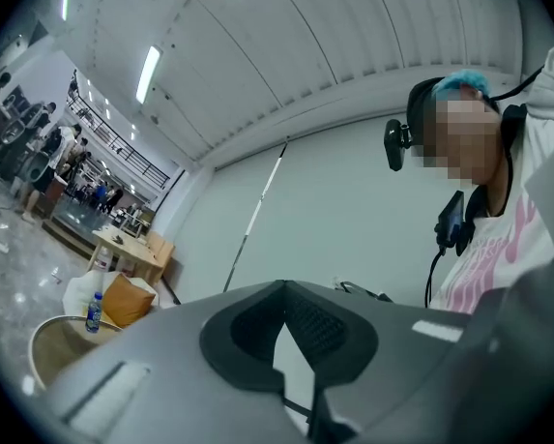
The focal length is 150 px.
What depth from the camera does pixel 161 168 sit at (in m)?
5.678

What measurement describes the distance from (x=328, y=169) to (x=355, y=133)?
48.2 centimetres

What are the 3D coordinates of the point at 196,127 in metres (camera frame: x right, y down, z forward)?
(-1.507, -1.730, 2.187)

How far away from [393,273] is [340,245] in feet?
0.922

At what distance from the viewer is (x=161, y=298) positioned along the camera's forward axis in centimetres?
128.2

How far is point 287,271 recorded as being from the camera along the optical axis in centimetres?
81.1

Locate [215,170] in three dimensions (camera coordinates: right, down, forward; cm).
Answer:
(-127.6, -103.8, 274.7)

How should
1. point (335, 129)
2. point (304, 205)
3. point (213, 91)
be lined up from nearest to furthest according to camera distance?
point (304, 205), point (335, 129), point (213, 91)

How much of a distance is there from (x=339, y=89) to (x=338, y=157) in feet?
2.738

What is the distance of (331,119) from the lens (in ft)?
4.168

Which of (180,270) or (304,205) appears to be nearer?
(304,205)

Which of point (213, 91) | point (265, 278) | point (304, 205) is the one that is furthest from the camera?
point (213, 91)

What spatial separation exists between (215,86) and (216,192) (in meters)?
1.528

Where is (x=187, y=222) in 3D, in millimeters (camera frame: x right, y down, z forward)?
(-1487, 15, 2202)

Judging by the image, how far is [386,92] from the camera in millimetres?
824

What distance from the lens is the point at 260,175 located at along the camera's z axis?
155.9cm

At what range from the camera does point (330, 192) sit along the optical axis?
91.4 cm

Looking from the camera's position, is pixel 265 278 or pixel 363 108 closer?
pixel 265 278

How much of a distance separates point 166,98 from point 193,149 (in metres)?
1.255

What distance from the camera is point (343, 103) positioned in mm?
1095

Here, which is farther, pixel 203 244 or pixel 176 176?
pixel 176 176

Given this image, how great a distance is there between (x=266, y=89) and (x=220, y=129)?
1.136 m

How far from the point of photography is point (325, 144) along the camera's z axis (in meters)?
1.208
